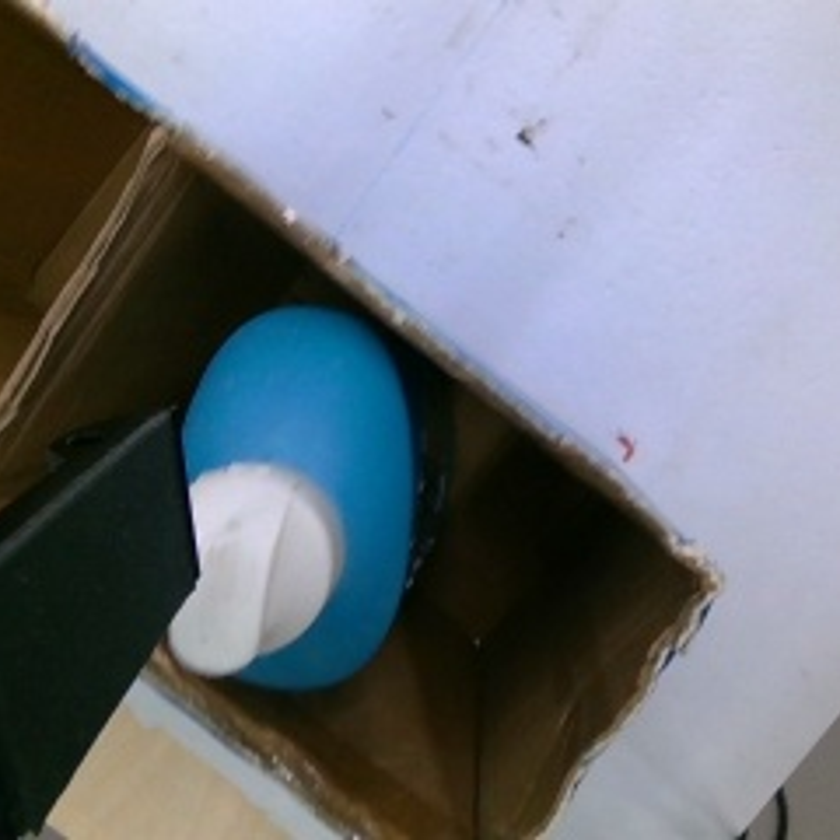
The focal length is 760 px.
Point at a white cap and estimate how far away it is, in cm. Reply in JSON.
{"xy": [271, 540], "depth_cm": 12.6}
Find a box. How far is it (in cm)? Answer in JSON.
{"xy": [8, 260], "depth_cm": 30.0}
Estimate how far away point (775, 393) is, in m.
0.32
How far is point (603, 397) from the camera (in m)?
0.32
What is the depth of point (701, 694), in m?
0.33
